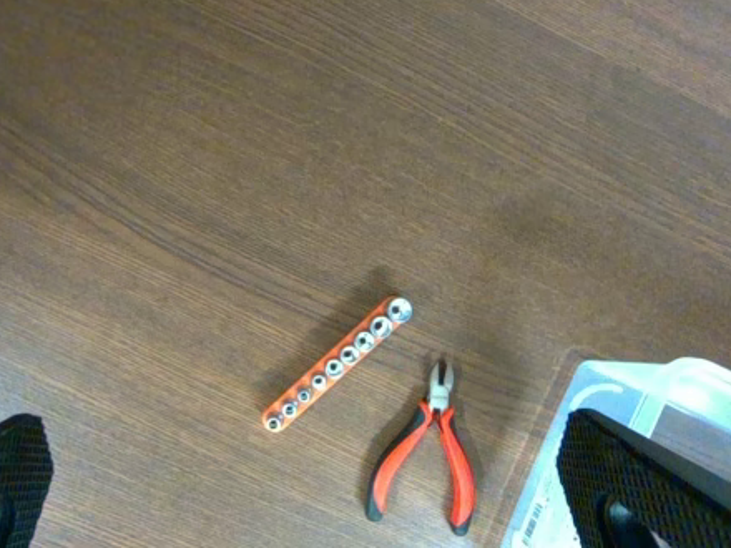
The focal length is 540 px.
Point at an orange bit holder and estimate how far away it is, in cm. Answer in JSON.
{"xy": [276, 417], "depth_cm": 35.1}
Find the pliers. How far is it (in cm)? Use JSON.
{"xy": [434, 409], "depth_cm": 35.6}
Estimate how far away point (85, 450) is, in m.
0.344
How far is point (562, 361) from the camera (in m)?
0.374
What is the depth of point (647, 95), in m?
0.399
